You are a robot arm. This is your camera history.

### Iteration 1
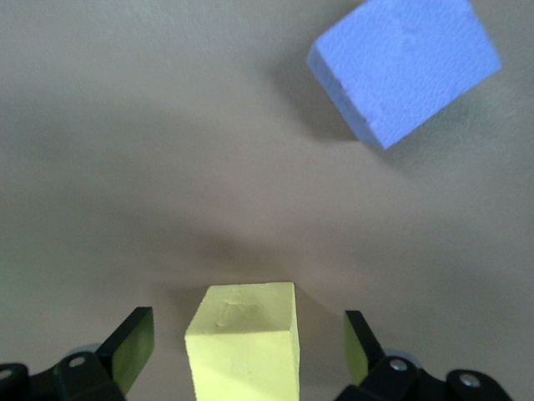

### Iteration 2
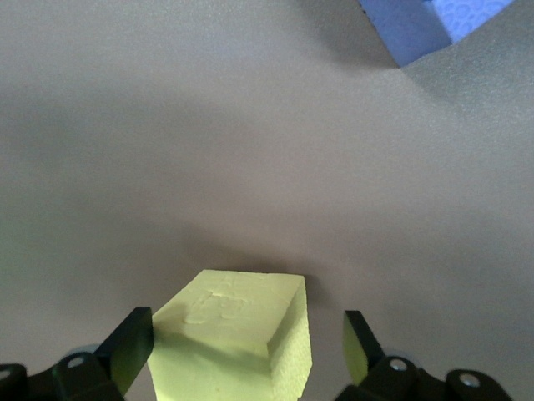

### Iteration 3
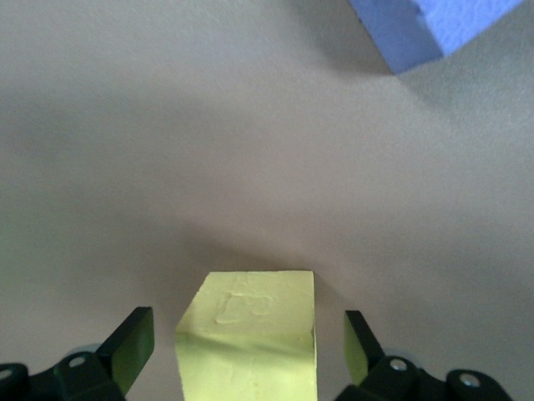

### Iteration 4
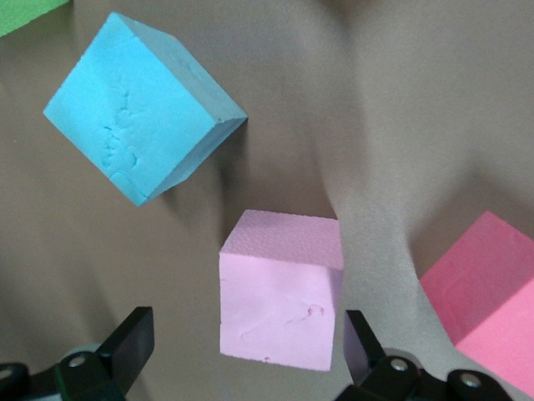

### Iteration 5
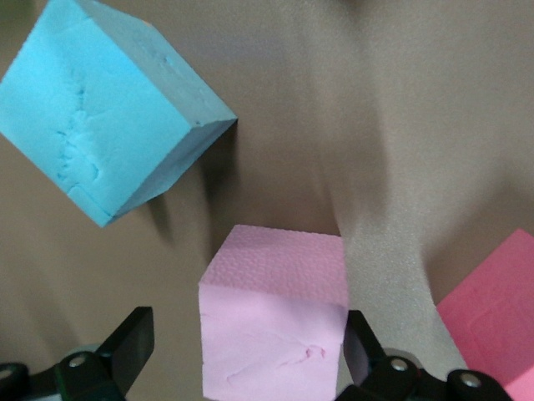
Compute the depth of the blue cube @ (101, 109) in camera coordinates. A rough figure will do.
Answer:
Around 0.11 m
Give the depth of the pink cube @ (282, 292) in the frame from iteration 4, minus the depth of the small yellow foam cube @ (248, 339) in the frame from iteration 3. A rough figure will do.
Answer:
0.03 m
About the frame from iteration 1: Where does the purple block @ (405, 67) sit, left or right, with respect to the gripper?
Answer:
Right
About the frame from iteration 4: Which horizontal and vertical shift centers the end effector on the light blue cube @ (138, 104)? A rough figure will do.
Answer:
0.05 m to the left and 0.11 m up
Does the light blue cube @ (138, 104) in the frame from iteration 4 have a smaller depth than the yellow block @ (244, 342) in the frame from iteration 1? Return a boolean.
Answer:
True
